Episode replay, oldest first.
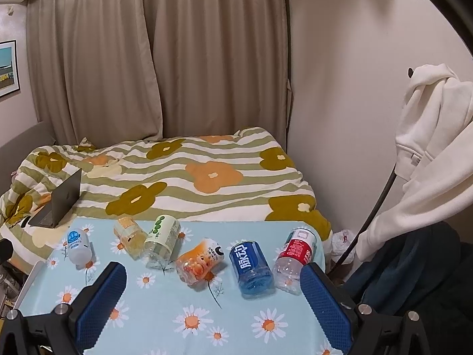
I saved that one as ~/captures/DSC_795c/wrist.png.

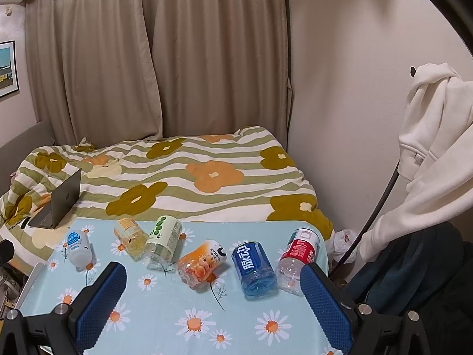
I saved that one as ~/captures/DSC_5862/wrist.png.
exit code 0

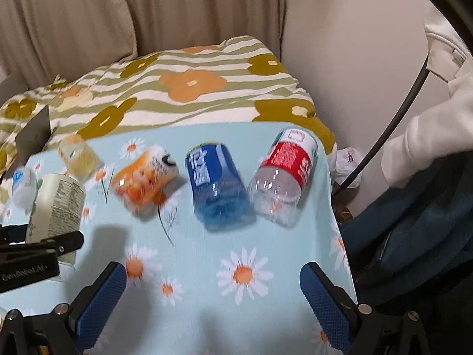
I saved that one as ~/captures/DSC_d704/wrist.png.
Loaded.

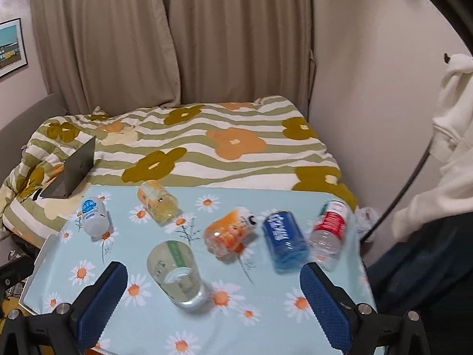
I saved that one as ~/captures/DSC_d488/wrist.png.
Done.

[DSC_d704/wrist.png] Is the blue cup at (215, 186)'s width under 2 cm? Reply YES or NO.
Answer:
NO.
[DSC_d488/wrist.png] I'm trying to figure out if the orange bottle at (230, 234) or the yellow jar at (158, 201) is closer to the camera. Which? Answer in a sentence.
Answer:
Comparing the orange bottle at (230, 234) and the yellow jar at (158, 201), the smaller distance from the camera belongs to the orange bottle.
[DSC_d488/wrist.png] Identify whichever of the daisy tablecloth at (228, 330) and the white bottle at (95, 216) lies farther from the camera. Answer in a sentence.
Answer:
Of the daisy tablecloth at (228, 330) and the white bottle at (95, 216), the more remote from the camera is the white bottle.
